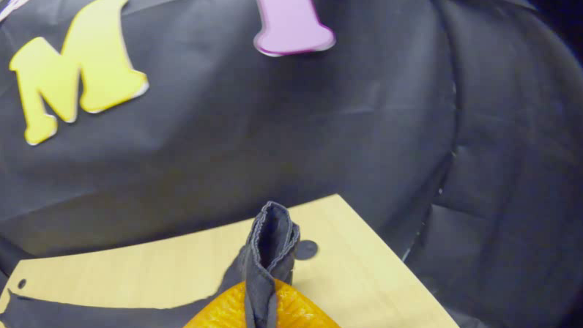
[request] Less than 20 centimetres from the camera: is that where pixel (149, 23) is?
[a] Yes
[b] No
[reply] b
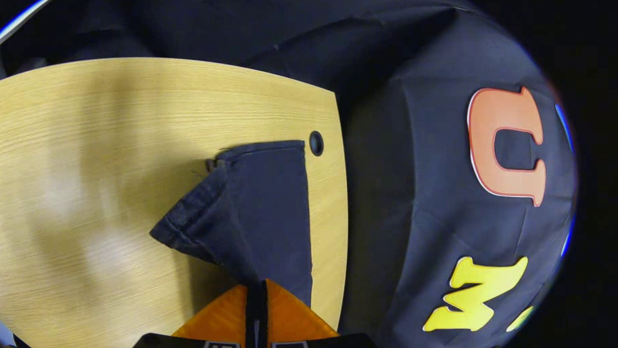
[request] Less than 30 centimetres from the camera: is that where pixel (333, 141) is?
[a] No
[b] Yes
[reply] a
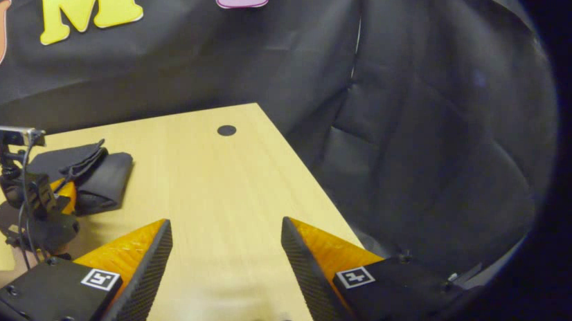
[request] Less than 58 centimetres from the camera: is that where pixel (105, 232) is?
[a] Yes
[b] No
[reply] a
